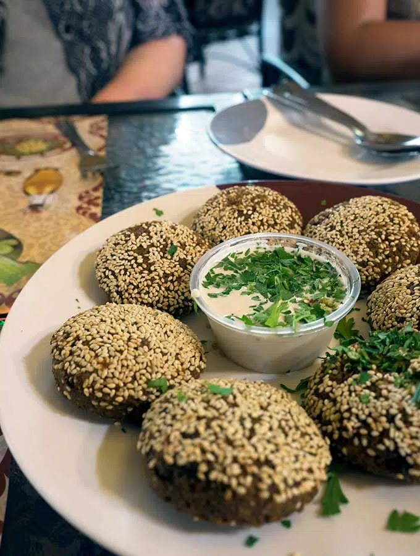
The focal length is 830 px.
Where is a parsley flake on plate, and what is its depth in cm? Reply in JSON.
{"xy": [332, 496], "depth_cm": 28.8}
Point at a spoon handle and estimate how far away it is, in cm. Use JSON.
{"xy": [317, 105], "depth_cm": 50.6}
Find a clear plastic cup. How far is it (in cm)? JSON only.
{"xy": [276, 339], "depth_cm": 32.7}
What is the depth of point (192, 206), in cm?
42.7
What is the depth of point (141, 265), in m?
0.363
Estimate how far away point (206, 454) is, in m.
0.277
